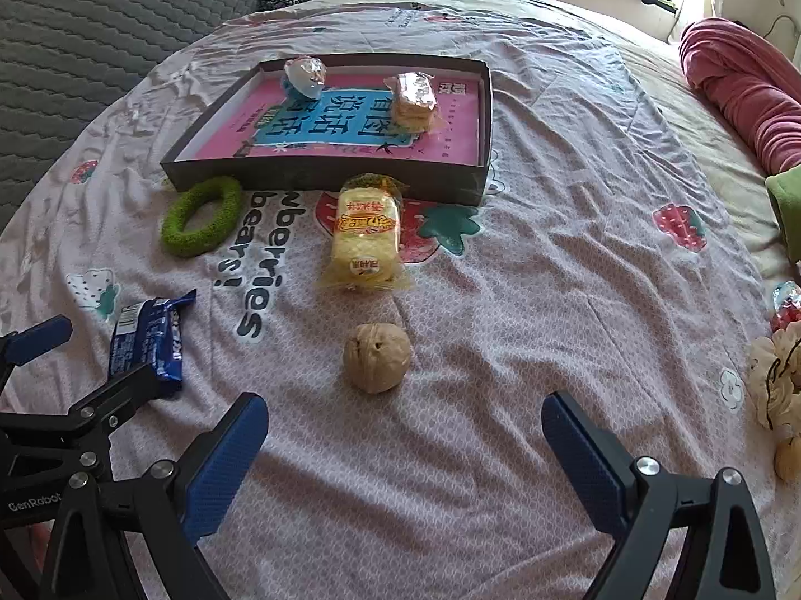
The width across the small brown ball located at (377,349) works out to 32 millimetres.
